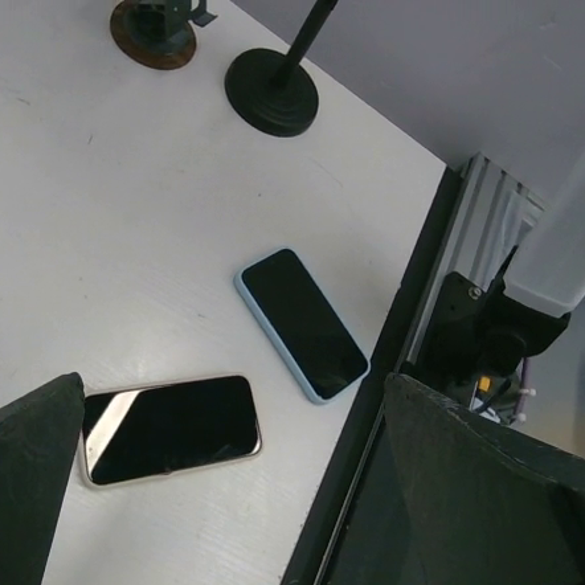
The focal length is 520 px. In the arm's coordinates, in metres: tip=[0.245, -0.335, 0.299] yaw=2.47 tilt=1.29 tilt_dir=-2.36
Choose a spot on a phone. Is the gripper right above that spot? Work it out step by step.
Phone: at (286, 303)
Spot straight below the gripper: (103, 477)
Gap right in the picture ≈ 0.155 m
Gap up in the picture ≈ 0.165 m
Picture right, in the arm's axes = (cos(yaw), sin(yaw)) = (cos(2.47), sin(2.47)) = (-0.783, 0.622)
Picture up, in the arm's axes = (-sin(yaw), cos(yaw)) = (-0.622, -0.783)
Move = gap right · picture right + gap up · picture up = 0.155 · (-0.783, 0.622) + 0.165 · (-0.622, -0.783) = (-0.224, -0.033) m
Goal = tip + move = (0.245, -0.335) + (-0.224, -0.033) = (0.021, -0.368) m
Distance to move = √((-0.224)² + (-0.033)²) = 0.226 m
Lined up (within 0.02 m)? 0.226 ≥ 0.02, so no
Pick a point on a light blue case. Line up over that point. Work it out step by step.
Light blue case: at (264, 320)
Spot straight below the gripper: (103, 477)
Gap right in the picture ≈ 0.133 m
Gap up in the picture ≈ 0.145 m
Picture right, in the arm's axes = (cos(yaw), sin(yaw)) = (cos(2.47), sin(2.47)) = (-0.783, 0.622)
Picture up, in the arm's axes = (-sin(yaw), cos(yaw)) = (-0.622, -0.783)
Move = gap right · picture right + gap up · picture up = 0.133 · (-0.783, 0.622) + 0.145 · (-0.622, -0.783) = (-0.194, -0.031) m
Goal = tip + move = (0.245, -0.335) + (-0.194, -0.031) = (0.051, -0.366) m
Distance to move = √((-0.194)² + (-0.031)²) = 0.196 m
Lined up before the move (within 0.02 m)? 0.196 ≥ 0.02, so no
